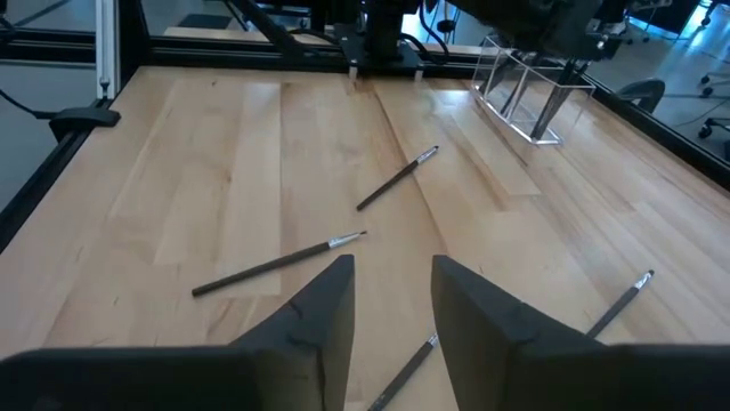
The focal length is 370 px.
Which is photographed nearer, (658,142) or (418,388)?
(418,388)

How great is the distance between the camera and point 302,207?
336mm

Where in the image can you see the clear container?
(519, 97)

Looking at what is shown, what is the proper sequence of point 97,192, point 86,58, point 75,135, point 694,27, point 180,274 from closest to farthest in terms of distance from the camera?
1. point 180,274
2. point 97,192
3. point 75,135
4. point 86,58
5. point 694,27

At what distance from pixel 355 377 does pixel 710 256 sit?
0.367 meters

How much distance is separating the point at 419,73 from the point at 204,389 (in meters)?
0.608

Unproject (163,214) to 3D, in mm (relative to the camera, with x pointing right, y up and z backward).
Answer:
(-166, -6, -309)

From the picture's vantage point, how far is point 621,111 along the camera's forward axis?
0.582m

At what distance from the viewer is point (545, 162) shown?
44.7cm

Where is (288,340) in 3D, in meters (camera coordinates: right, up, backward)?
(-0.012, -0.021, -0.059)

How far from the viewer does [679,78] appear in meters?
3.460

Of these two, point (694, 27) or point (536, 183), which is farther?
point (694, 27)

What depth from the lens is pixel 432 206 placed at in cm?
35.9

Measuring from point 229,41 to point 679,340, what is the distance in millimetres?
649

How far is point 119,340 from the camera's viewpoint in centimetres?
22.4

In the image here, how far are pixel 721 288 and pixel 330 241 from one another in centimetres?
34.5

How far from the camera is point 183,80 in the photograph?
19.85 inches

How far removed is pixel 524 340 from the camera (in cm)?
6.1
